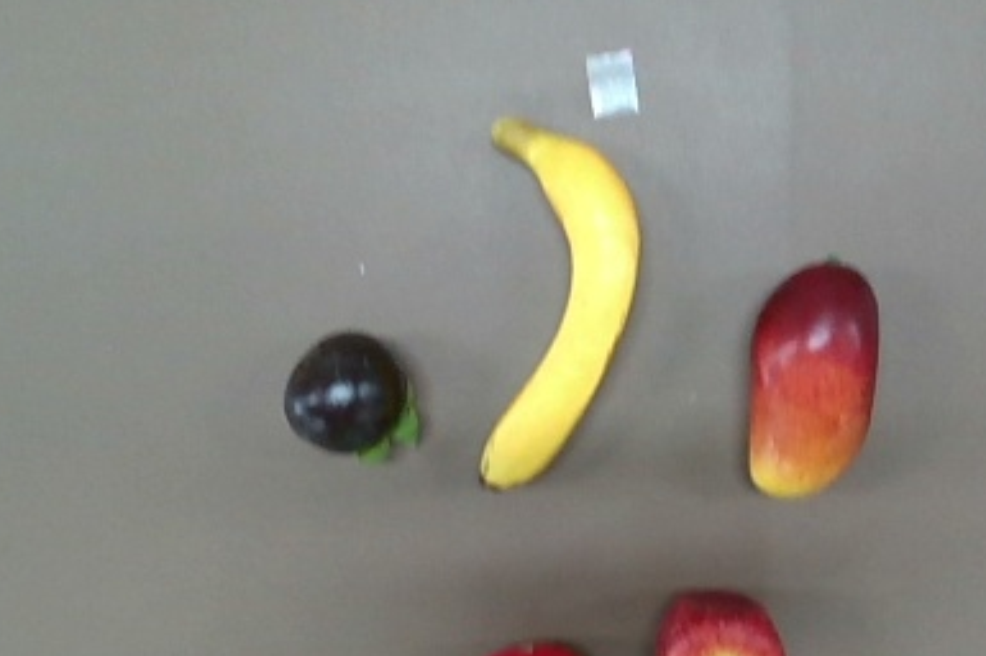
Q: How wide must the gripper open to fit around the red oblong fruit at (815, 321)?
A: 0.059 m
Q: Compute the real length of the red oblong fruit at (815, 321).
A: 0.114 m
Q: Now find how far the small white tag at (610, 80) is from the apple at (720, 654).
A: 0.297 m
Q: Depth reading at the apple at (720, 654)?
A: 0.492 m
Q: How far from the camera would you say the banana at (590, 196) is?
A: 0.489 m
